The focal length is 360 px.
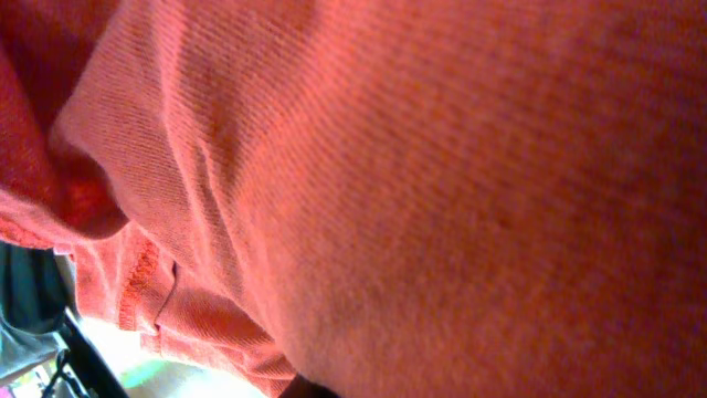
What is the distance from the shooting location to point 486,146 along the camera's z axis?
0.161 feet

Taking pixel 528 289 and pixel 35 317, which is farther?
pixel 35 317

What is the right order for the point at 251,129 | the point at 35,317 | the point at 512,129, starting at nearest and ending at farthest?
the point at 512,129, the point at 251,129, the point at 35,317

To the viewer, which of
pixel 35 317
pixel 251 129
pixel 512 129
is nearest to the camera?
pixel 512 129

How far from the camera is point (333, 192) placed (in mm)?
60

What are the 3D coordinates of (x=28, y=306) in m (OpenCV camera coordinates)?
(-0.378, 0.128, 0.417)

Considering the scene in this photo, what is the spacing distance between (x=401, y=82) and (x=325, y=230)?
27 mm

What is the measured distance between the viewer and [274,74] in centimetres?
6.5

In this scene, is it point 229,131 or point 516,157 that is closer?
point 516,157

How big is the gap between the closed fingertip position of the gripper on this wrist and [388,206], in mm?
52

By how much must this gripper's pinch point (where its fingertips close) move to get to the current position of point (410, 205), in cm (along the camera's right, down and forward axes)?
(0.9, -3.4, -4.0)

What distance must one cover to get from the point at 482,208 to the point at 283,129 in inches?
1.47

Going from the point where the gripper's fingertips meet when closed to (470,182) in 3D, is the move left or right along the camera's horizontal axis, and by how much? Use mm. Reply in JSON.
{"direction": "right", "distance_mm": 17}

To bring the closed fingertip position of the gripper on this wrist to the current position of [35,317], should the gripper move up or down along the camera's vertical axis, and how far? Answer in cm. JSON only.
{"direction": "down", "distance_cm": 11.1}

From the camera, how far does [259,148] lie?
71 mm

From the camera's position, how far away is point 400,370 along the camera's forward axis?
0.058m

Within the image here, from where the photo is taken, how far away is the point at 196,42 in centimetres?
7.0

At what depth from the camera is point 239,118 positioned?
0.072m

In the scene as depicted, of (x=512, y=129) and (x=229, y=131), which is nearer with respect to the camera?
(x=512, y=129)

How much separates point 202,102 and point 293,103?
2.3 centimetres

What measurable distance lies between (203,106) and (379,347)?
5.8cm

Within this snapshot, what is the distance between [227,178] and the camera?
7.8 centimetres

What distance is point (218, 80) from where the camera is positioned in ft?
0.235

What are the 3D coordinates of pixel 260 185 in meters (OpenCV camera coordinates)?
(-0.018, -0.003, 0.071)

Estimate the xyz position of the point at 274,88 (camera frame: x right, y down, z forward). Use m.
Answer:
(-0.014, -0.020, 0.066)

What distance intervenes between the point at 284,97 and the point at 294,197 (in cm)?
1.8
